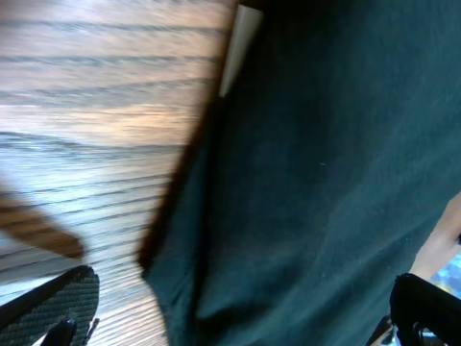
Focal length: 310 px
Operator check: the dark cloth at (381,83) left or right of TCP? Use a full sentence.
In this image, the dark cloth at (381,83) sits on the gripper's right.
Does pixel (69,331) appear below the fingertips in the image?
Yes.
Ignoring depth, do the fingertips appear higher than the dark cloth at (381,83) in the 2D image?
No.
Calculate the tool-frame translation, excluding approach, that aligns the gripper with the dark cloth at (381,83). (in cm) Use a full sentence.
The sideways and vertical offset from the gripper's axis to the dark cloth at (381,83) is 4.1 cm to the right and 5.6 cm up.
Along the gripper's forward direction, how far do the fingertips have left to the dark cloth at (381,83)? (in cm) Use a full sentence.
The remaining forward travel before the fingers are even with the dark cloth at (381,83) is 2.4 cm.
